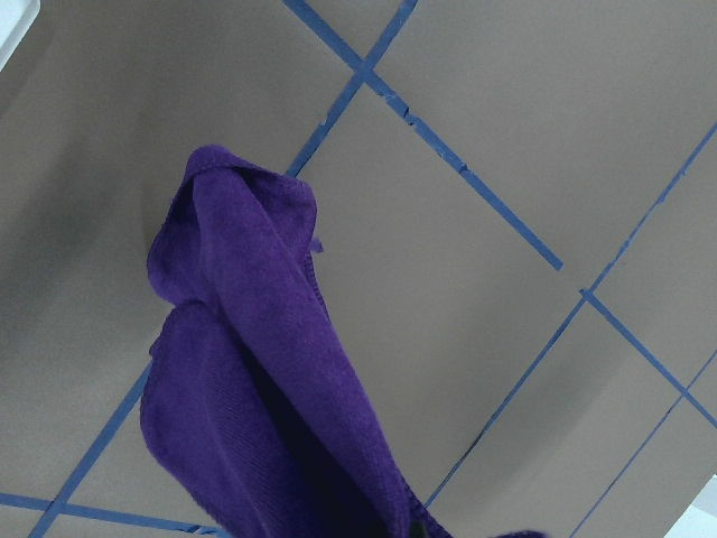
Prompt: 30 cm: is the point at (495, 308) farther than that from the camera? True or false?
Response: True

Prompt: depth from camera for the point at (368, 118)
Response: 38.5 cm or so.

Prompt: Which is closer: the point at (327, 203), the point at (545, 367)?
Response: The nearer one is the point at (327, 203).

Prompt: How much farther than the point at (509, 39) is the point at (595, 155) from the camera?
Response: Just about 10.2 cm.

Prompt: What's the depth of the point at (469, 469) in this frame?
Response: I'd estimate 64.0 cm.

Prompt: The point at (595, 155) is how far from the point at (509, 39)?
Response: Estimated: 16.9 cm.

